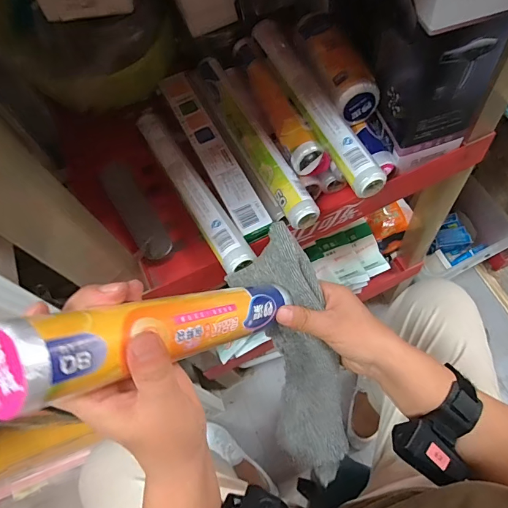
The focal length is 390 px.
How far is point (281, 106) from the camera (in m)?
0.50
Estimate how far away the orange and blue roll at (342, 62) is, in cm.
52.4
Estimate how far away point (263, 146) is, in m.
0.49
